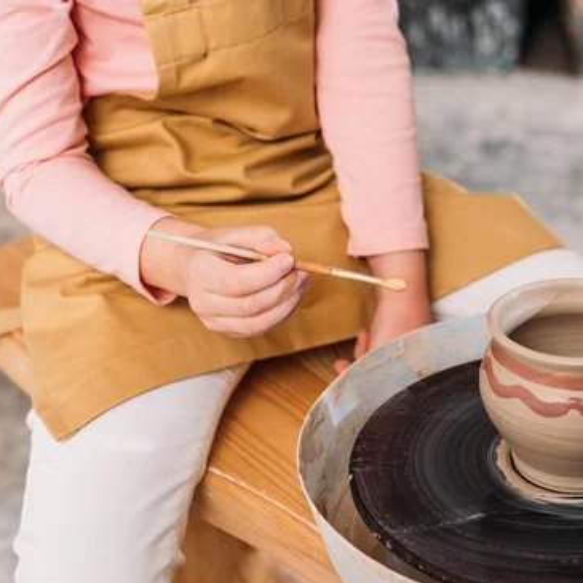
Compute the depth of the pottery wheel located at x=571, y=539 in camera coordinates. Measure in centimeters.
90.3 cm.

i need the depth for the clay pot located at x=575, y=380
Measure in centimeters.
90.7 cm.

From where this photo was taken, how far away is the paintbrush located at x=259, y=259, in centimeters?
102.7 cm.

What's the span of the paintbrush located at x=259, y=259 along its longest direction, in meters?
0.180 m.

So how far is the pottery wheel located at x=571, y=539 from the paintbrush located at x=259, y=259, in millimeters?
297 mm.

